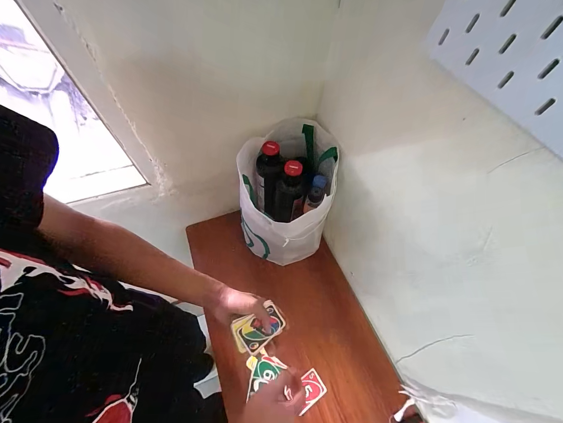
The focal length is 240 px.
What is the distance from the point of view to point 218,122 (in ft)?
1.591

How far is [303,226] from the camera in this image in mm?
478

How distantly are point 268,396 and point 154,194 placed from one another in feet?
1.655

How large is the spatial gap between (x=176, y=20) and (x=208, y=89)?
0.134 metres

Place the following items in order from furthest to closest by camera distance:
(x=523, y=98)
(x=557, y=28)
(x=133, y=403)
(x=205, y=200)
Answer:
1. (x=205, y=200)
2. (x=133, y=403)
3. (x=523, y=98)
4. (x=557, y=28)

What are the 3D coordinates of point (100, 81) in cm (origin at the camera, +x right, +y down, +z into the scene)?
(-27.6, -19.8, 36.3)

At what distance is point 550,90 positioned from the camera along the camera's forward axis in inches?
7.63

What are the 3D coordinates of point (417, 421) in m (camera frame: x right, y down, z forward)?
(0.308, 0.474, 0.539)

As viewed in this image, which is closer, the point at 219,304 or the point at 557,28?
the point at 557,28

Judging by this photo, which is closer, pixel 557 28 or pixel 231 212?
pixel 557 28

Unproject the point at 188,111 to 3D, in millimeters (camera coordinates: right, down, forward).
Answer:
(-181, -193, 462)

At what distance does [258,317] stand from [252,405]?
0.132m

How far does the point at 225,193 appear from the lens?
0.698m

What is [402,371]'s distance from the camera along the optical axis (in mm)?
555

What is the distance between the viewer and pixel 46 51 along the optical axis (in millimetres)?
761

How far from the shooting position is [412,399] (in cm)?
53.1

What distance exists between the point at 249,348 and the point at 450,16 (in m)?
0.547

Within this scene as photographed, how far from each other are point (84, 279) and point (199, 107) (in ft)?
1.092

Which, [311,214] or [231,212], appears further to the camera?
[231,212]

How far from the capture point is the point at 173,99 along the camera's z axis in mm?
436

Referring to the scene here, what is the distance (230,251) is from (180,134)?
0.398 m

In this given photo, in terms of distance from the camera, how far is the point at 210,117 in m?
0.473

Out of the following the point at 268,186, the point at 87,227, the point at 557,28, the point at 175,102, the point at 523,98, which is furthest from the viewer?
the point at 268,186
